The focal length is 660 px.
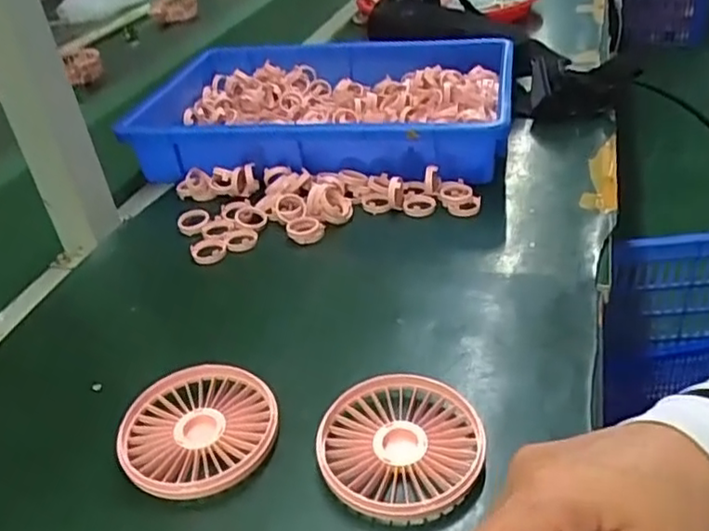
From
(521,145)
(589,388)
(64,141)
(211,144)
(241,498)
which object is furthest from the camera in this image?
(521,145)

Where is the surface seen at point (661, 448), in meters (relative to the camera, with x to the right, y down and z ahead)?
(0.120, 0.072, 0.257)

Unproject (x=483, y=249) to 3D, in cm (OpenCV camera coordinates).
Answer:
(10.1, -1.3, 51.5)

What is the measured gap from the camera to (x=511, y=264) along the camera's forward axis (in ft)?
1.59

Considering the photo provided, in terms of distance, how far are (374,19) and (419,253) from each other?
0.50 m

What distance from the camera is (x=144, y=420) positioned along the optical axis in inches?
15.19

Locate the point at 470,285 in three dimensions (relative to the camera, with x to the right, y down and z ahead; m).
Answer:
(0.082, 0.014, 0.467)

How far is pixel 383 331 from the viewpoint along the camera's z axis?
0.44 meters

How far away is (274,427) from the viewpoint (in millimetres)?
373

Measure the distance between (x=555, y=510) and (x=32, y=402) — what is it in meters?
0.33

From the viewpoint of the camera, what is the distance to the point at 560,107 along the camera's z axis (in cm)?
67.6

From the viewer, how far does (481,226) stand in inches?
21.43

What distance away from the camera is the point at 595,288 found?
0.46m

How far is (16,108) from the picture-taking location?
48.5 centimetres

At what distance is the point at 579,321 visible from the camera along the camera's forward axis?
0.43 meters

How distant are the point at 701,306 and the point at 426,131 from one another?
2.667 ft

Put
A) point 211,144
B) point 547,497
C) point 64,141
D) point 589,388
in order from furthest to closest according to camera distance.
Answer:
point 211,144 > point 64,141 > point 589,388 > point 547,497

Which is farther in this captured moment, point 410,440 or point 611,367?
point 611,367

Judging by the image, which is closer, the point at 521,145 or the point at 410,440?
the point at 410,440

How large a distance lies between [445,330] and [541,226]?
0.15 metres

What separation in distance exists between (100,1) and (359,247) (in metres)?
0.91

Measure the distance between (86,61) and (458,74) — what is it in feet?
1.73

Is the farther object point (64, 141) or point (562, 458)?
point (64, 141)
